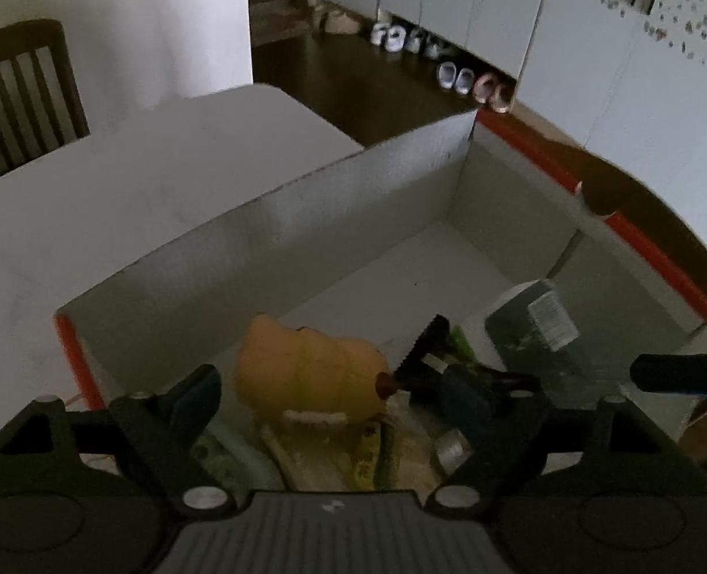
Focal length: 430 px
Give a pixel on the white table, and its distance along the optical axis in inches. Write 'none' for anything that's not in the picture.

x=50, y=231, 12.2 inches

